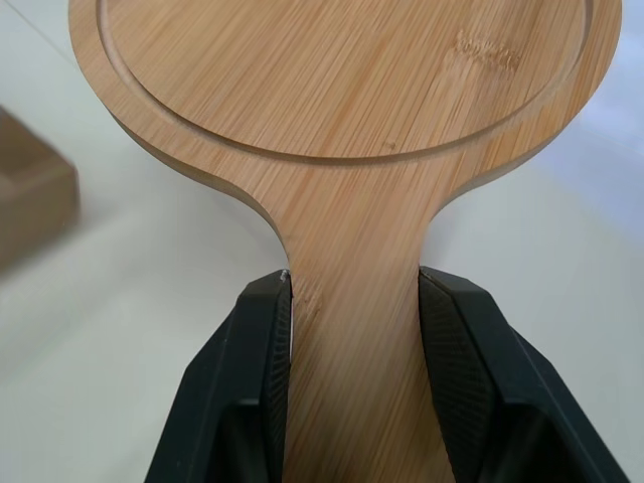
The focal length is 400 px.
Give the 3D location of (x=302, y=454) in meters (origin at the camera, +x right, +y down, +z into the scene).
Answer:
(-0.004, 0.044, 0.080)

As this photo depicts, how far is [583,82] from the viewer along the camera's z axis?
0.121 meters

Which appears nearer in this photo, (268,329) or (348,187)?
(268,329)

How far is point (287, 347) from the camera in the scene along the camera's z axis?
81 millimetres

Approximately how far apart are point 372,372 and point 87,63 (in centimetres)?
12.8

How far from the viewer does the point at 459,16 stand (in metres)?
0.130

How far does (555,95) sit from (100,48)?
0.475 feet

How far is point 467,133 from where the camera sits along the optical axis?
0.365ft

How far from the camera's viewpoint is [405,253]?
9.8cm

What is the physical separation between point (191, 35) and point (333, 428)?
0.411 feet

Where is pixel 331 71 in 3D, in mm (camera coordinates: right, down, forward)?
(4, -53, 123)

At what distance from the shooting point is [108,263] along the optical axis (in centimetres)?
21.6

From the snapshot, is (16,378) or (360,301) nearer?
(360,301)

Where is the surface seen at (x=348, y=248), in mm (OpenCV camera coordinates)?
(7, 1, 99)

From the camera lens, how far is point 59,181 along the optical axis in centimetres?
21.4

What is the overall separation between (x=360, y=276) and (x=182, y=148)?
6.3 cm

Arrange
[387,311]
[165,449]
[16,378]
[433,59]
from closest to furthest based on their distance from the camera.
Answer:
1. [165,449]
2. [387,311]
3. [433,59]
4. [16,378]

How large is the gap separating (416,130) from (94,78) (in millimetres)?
101

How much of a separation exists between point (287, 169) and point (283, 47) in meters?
0.046

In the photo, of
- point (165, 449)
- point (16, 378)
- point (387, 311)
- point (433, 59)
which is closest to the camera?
point (165, 449)

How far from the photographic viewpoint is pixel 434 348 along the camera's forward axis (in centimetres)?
8.1

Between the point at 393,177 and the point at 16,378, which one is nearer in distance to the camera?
the point at 393,177

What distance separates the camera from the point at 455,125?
4.44 inches
